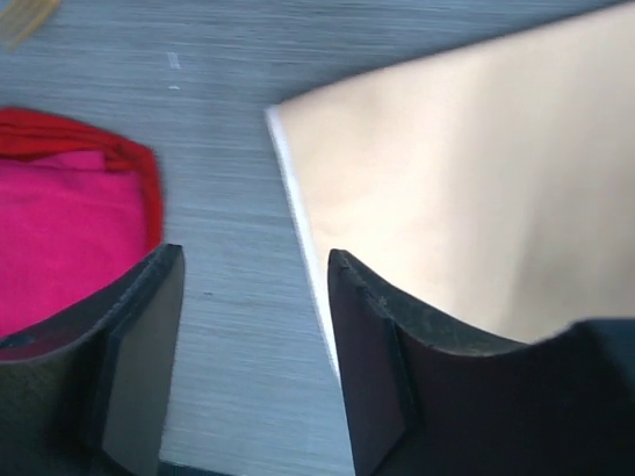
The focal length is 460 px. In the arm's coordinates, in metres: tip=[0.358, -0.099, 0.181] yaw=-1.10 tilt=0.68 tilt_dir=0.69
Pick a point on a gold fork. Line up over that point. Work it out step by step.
Gold fork: pixel (29, 6)
Where the gripper would land: (299, 175)
Gap right in the image ≈ -0.190 m
Gap up in the image ≈ 0.115 m
Image right, in the arm's axes = (cos(yaw), sin(yaw)) = (cos(-1.10), sin(-1.10)) = (0.454, -0.891)
Image up, in the arm's axes = (-sin(yaw), cos(yaw)) = (0.891, 0.454)
Move = gap right × image right + gap up × image up = -0.190 × (0.454, -0.891) + 0.115 × (0.891, 0.454) = (0.016, 0.222) m
Goal = tip + move = (0.358, -0.099) + (0.016, 0.222) = (0.374, 0.123) m
Distance to move = √(0.016² + 0.222²) = 0.223 m
Already lined up (within 0.02 m)? 0.223 ≥ 0.02, so no
